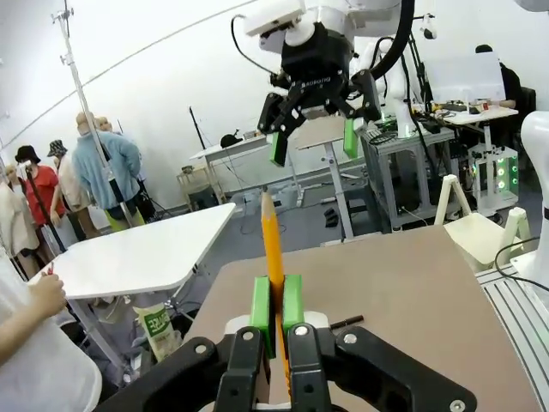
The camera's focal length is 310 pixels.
the spot at pixel 485,310 depth value: 0.4m
the spot at pixel 413,59 or the spot at pixel 292,354 nearer camera: the spot at pixel 292,354
depth reading for the spot at pixel 208,77: 3.9m
the spot at pixel 172,309 distance from the spot at pixel 485,310: 2.0m
